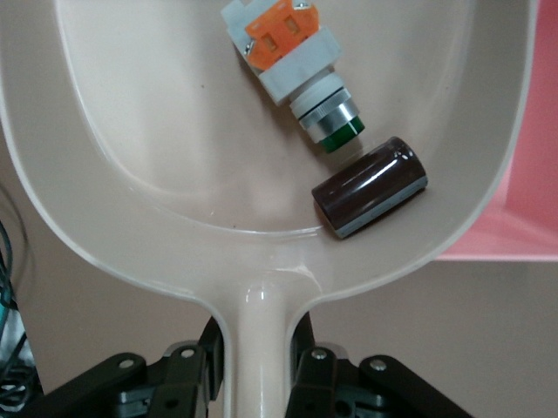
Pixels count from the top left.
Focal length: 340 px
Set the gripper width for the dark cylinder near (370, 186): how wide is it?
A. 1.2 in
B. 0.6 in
A. 1.2 in
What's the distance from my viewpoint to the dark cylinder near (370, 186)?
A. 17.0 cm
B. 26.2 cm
A. 17.0 cm
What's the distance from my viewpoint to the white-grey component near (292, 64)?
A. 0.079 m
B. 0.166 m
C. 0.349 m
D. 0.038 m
B. 0.166 m
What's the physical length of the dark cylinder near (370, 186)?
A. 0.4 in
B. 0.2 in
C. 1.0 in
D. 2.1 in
D. 2.1 in
